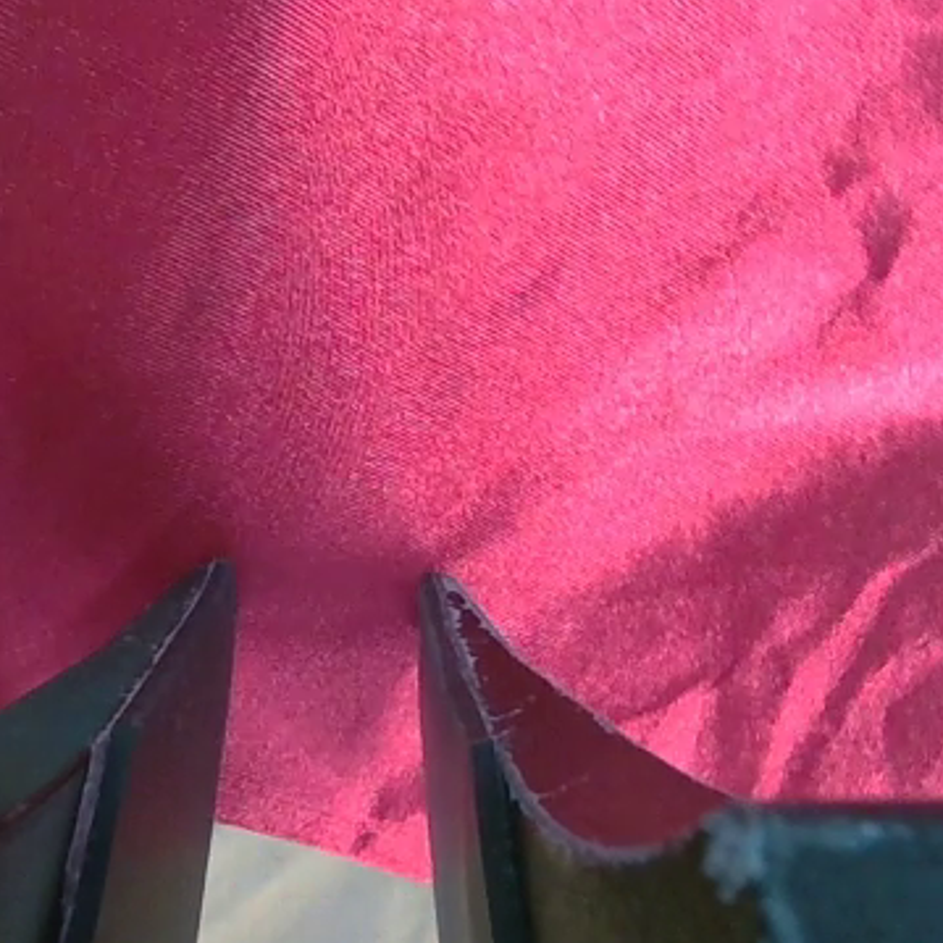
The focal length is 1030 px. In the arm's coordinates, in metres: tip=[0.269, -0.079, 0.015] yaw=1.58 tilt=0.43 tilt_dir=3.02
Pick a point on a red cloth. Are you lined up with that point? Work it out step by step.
Red cloth: at (629, 206)
Where the gripper would land: (322, 575)
Gap right in the image ≈ 0.041 m
Gap up in the image ≈ 0.054 m
Image right, in the arm's axes = (cos(yaw), sin(yaw)) = (cos(1.58), sin(1.58)) = (-0.009, 1.000)
Image up, in the arm's axes = (-sin(yaw), cos(yaw)) = (-1.000, -0.009)
Move = gap right × image right + gap up × image up = 0.041 × (-0.009, 1.000) + 0.054 × (-1.000, -0.009) = (-0.054, 0.041) m
Goal = tip + move = (0.269, -0.079) + (-0.054, 0.041) = (0.215, -0.038) m
Distance to move = √((-0.054)² + 0.041²) = 0.068 m
Lined up (within 0.02 m)? 0.068 ≥ 0.02, so no
